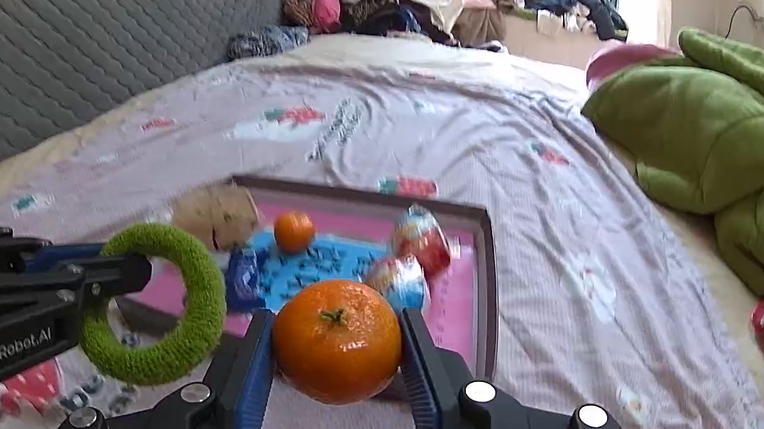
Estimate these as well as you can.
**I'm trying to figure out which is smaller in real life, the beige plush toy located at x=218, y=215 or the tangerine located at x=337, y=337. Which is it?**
The tangerine.

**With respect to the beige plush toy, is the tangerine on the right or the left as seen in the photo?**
Right.

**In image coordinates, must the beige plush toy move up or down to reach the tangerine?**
Down.

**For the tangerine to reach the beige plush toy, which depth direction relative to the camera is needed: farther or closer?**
Farther.

